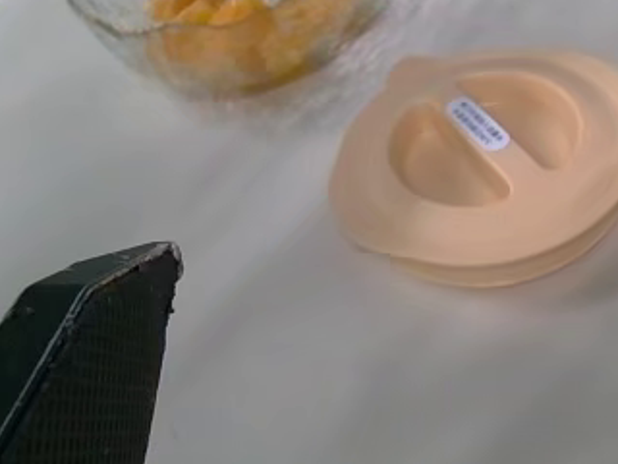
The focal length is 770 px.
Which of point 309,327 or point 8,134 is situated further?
point 8,134

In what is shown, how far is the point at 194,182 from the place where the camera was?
1.241 ft

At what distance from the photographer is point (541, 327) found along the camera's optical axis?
0.267 m

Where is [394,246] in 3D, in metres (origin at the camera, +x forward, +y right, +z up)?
(0.295, 0.034, -0.006)

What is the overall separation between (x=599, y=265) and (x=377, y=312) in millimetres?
86

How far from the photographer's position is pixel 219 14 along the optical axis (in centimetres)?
41.7

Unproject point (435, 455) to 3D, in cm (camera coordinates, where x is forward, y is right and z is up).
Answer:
(25.1, 4.2, -7.4)

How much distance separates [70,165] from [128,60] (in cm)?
6.5

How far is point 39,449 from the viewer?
0.210 feet

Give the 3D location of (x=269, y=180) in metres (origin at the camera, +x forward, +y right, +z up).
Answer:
(0.363, -0.018, 0.024)

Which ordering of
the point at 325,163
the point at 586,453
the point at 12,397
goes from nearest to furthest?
the point at 12,397 < the point at 586,453 < the point at 325,163

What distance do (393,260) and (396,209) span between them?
20 millimetres

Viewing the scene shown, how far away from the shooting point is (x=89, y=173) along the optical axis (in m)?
0.409

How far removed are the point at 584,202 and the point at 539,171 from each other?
2.2 centimetres

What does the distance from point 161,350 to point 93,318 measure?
2.3cm

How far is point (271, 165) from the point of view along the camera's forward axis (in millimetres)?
369

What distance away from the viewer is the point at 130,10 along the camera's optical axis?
442 millimetres

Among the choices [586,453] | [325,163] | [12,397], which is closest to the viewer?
[12,397]

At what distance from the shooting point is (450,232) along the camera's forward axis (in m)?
0.285

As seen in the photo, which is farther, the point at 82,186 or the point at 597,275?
the point at 82,186

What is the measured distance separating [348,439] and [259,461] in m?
0.032

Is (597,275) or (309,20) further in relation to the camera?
(309,20)

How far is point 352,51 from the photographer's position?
0.408 metres
